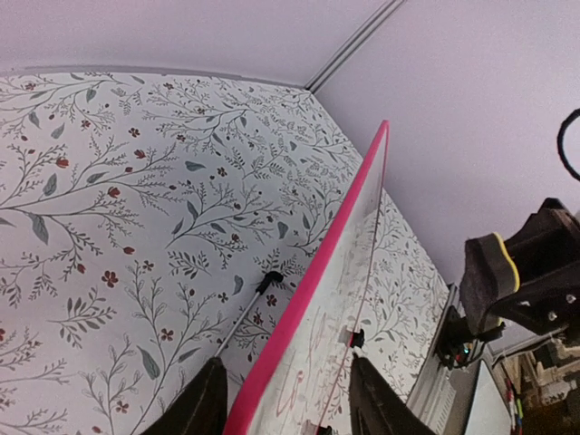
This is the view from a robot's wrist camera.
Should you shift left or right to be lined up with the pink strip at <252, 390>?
Left

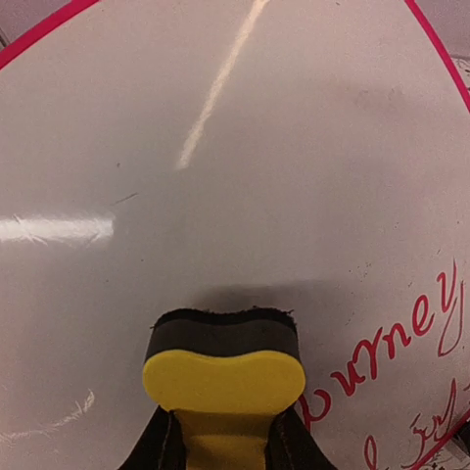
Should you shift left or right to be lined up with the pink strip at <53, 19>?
Left

